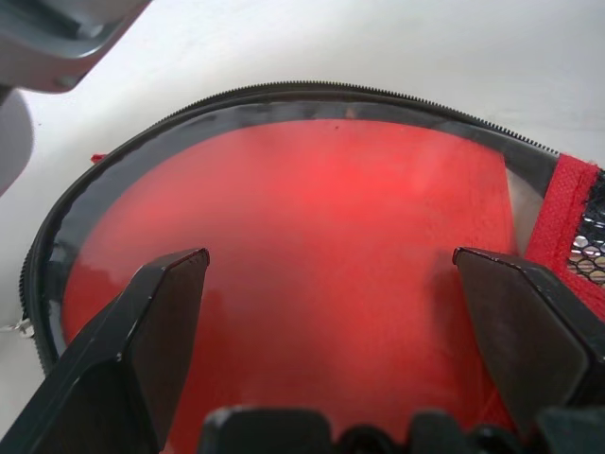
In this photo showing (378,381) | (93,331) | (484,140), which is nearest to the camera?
(93,331)

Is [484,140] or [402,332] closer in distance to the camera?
[402,332]

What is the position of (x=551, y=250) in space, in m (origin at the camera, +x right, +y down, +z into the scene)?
(0.073, 0.006, 0.109)

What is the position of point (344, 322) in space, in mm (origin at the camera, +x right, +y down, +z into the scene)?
(11, 25, 101)

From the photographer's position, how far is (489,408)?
3.42 inches

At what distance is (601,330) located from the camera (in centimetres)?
6.1

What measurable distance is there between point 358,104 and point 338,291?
8.6cm

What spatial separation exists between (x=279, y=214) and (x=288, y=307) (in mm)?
35

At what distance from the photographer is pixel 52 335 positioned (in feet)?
0.34

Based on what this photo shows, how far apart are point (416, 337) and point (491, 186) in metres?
0.06

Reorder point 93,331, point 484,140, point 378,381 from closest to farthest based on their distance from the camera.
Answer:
point 93,331, point 378,381, point 484,140

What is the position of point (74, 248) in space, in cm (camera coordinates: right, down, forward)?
(-7.6, 0.7, 12.4)

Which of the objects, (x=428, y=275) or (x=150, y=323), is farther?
(x=428, y=275)

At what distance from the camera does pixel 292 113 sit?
15.5 centimetres

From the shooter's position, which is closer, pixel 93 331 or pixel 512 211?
pixel 93 331

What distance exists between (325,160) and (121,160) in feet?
0.26

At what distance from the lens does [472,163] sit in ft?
0.43

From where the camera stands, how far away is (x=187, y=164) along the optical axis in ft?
0.47

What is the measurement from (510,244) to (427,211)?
0.03 metres

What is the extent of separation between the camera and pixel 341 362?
3.74 inches

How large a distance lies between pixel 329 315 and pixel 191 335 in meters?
0.04

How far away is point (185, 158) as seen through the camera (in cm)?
14.3

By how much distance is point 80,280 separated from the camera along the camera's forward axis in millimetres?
116
